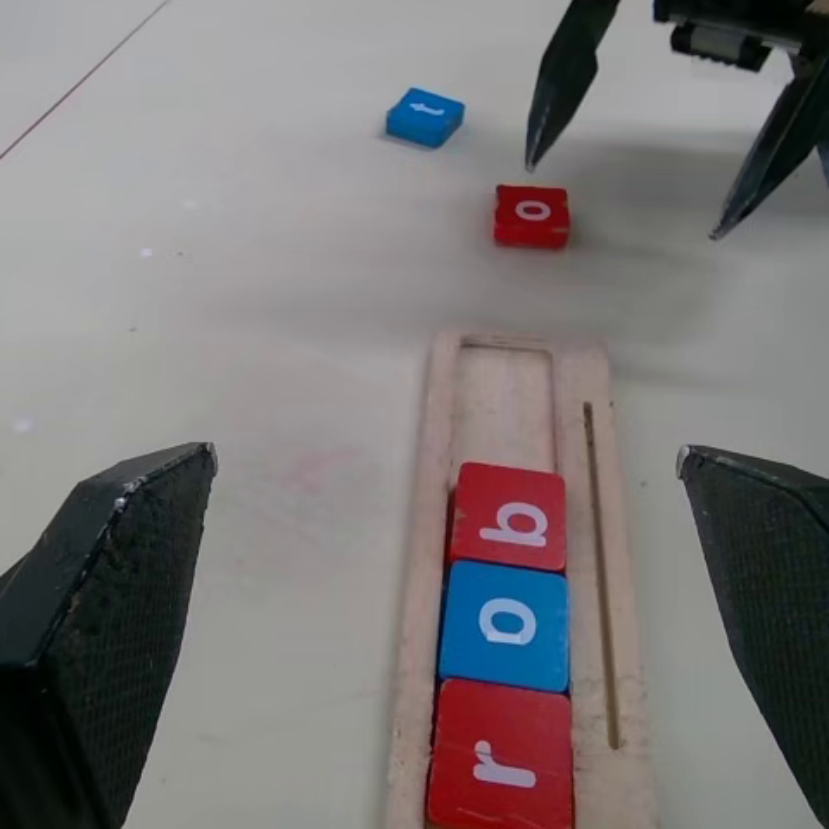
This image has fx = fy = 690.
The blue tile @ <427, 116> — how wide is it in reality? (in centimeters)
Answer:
I'd put it at 3.2 centimeters.
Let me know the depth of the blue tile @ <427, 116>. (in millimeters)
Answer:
The depth is 318 millimeters.
